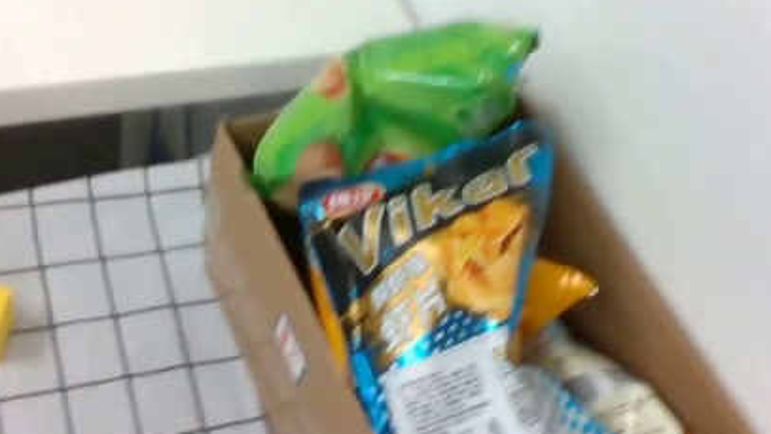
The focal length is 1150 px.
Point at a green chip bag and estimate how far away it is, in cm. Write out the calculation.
Location: (423, 90)
Endpoints: (256, 152), (532, 48)
Size in pixels = √((532 − 256)² + (152 − 48)²) = 295 px
Real size ≈ 16.7 cm
Distance = focal length × real size / size in pixels = 1150 × 16.7 / 295 = 65.1 cm
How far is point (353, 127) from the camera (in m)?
0.654
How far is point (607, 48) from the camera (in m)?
0.704
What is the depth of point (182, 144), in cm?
90.8
